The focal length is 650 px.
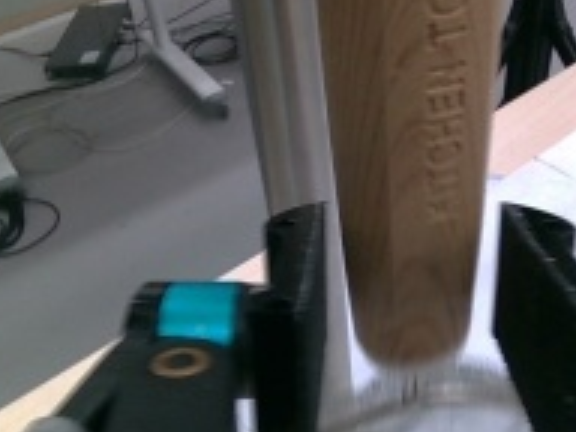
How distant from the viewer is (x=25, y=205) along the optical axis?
1.696 meters

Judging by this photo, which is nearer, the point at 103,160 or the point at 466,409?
the point at 466,409

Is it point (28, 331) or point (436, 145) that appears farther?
point (28, 331)

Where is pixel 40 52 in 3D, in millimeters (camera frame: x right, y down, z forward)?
(-824, -549, 2285)

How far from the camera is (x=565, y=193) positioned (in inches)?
20.75

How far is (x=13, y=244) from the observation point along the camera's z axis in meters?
1.589

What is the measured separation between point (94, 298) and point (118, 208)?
0.927 feet

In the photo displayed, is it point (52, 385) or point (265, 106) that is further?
point (52, 385)

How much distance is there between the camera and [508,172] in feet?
1.848

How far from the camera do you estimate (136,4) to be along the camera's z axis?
7.794 feet

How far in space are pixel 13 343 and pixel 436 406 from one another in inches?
46.38

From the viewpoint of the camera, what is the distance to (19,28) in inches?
95.43

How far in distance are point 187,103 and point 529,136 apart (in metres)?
1.464

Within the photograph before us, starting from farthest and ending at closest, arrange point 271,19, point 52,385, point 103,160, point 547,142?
point 103,160, point 547,142, point 52,385, point 271,19

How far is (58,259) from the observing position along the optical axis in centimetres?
153.6

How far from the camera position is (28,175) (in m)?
1.786

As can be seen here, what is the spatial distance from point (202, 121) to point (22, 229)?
0.553m

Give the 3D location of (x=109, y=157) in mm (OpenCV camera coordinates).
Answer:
(-472, -156, 1803)

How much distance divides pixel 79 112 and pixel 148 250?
66.5cm

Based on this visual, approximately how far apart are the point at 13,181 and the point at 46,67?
0.581 m

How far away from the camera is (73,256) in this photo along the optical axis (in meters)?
1.535

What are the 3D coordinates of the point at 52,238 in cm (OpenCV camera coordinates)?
(-54.8, 5.4, 159.0)

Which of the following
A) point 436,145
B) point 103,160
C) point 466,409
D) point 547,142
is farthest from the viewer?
point 103,160
